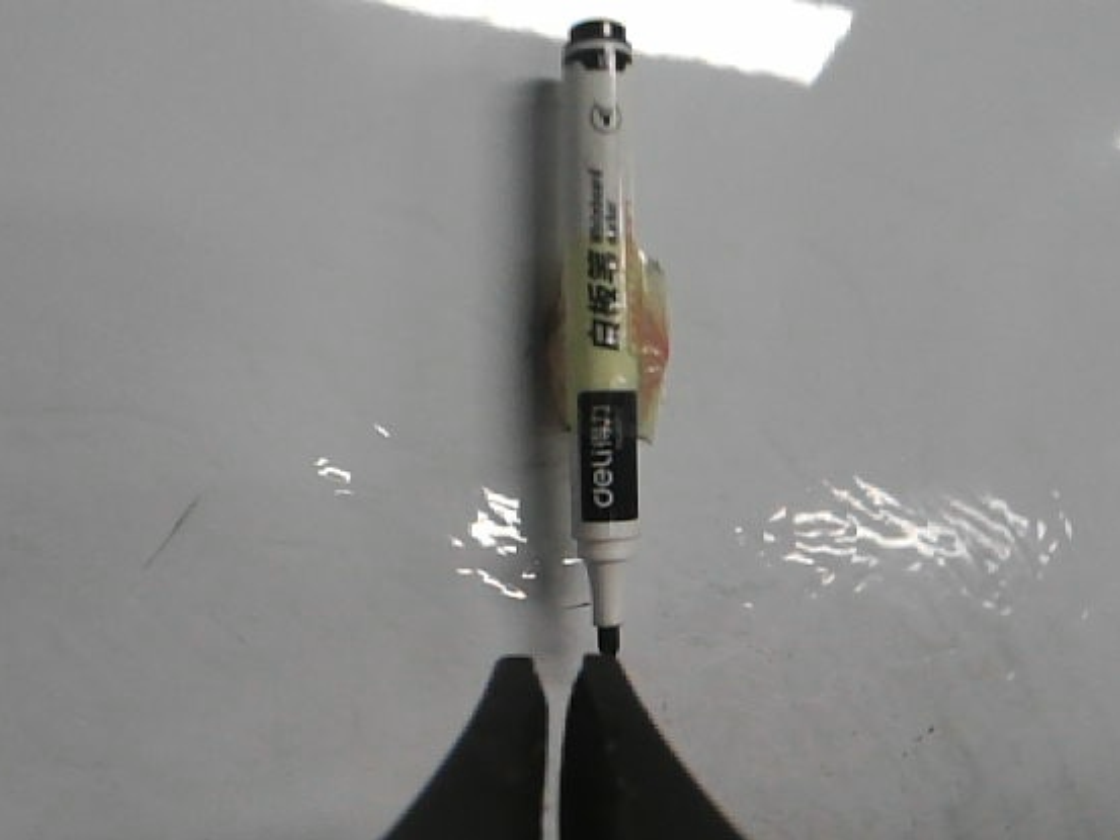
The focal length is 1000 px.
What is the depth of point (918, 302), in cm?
26.4
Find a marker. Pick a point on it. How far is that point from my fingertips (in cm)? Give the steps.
Where the fingertips would meet: pixel (558, 729), depth: about 11.6 cm
Marker: pixel (604, 379), depth: about 21.2 cm
Forward = object depth - fingertip depth = 21.2 - 11.6 = 9.6 cm
Right of the fingertips: about 0.9 cm
Down from the fingertips: about -4.7 cm
Straight-line distance = sqrt(forward^2 + right^2 + down^2) = sqrt(9.6^2 + 0.9^2 + (-4.7)^2) = 10.7 cm
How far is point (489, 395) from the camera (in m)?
0.229
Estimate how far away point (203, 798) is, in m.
0.208
